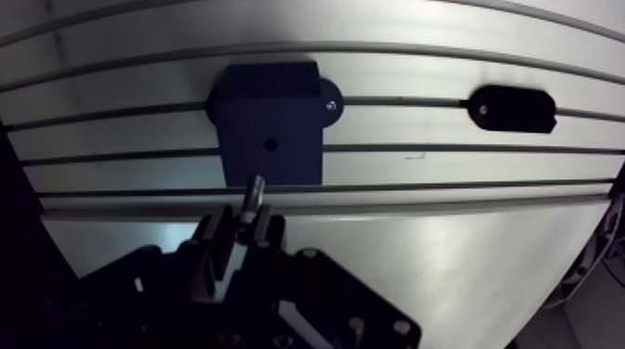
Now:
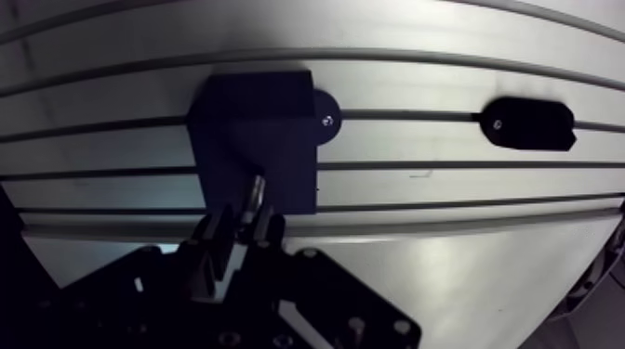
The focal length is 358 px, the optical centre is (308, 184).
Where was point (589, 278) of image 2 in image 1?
[582, 264]
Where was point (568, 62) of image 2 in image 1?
[548, 53]
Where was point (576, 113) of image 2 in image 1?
[557, 100]
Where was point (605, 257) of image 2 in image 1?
[597, 242]
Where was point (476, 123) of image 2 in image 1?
[464, 109]
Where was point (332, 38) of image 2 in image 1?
[335, 33]
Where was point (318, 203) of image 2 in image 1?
[324, 181]
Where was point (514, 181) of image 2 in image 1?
[503, 164]
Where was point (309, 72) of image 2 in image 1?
[315, 63]
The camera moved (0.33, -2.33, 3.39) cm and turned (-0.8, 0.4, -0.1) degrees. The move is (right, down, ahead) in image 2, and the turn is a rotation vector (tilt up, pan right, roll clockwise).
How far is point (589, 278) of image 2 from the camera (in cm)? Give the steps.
In image 1: (582, 264)
Lens distortion: too large to triangulate
Depth by eye ≈ 43.0 cm
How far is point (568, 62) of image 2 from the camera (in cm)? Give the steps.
In image 1: (548, 53)
Lens distortion: too large to triangulate
Depth by eye ≈ 23.5 cm
